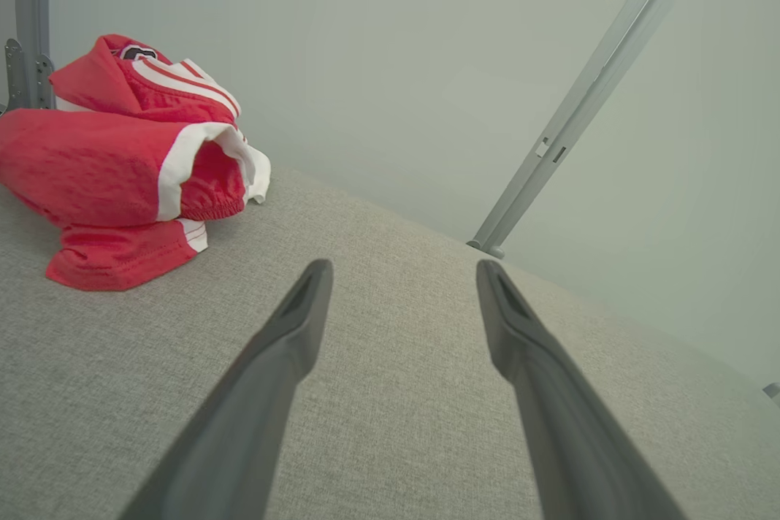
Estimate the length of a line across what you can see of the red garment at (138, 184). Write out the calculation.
Actual size ≈ 13.9 cm
Edge pixels: (53, 74), (193, 256)
Size in the image = √((193 − 53)² + (256 − 74)²) = 230 px
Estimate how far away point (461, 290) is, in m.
0.364
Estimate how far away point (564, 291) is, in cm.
48.6
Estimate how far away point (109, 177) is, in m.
0.183
